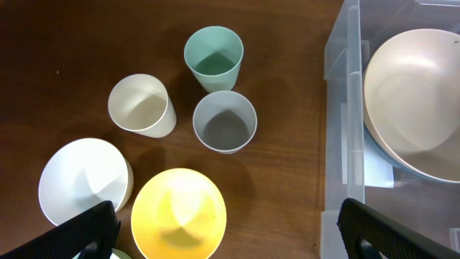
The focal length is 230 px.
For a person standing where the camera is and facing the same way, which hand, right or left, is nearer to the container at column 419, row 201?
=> right
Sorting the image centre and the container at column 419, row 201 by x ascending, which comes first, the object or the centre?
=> the centre
